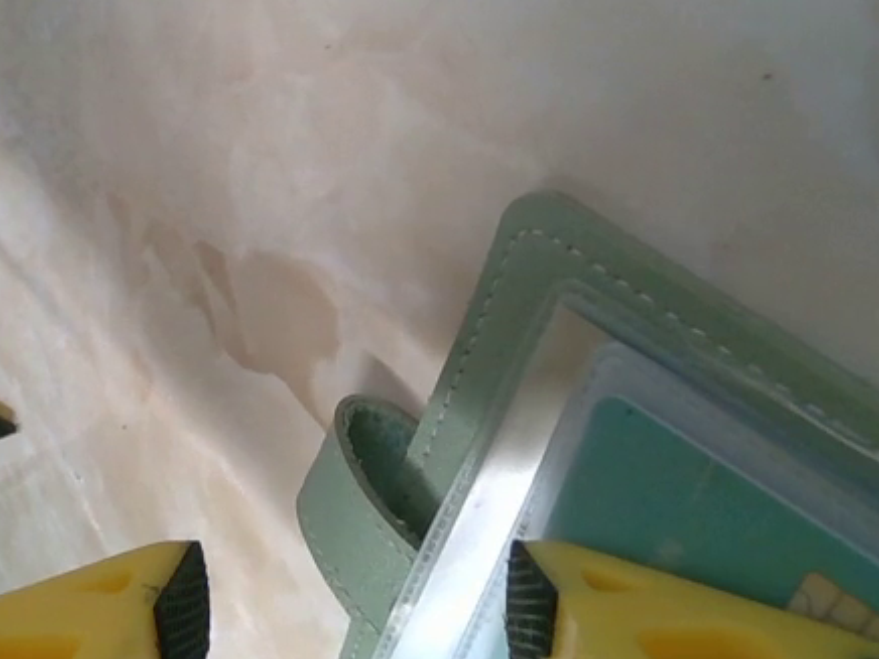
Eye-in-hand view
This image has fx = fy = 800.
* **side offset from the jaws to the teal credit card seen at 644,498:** Right 29 mm.
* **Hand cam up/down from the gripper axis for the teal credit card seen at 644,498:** Up.
